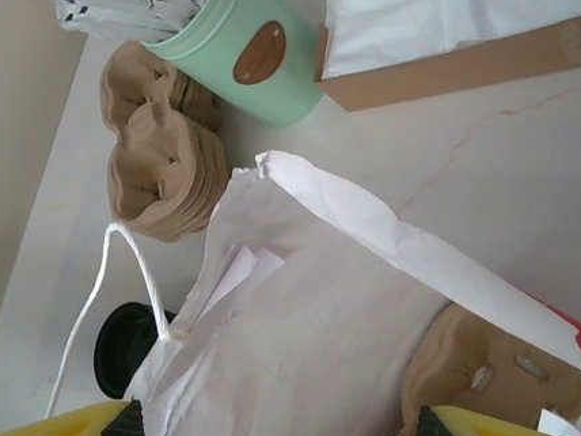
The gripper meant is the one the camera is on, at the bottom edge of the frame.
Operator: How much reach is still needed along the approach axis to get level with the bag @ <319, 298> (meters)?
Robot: 0.148 meters
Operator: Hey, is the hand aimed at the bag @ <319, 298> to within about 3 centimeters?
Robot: nope
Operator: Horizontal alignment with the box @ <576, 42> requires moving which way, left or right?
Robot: right
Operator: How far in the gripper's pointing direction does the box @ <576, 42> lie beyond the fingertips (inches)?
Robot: 11.7 inches
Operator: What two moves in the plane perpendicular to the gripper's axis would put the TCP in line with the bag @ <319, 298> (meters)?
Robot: right 0.020 meters, down 0.070 meters
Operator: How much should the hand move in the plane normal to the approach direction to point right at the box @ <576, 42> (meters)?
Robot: right 0.194 meters, up 0.030 meters
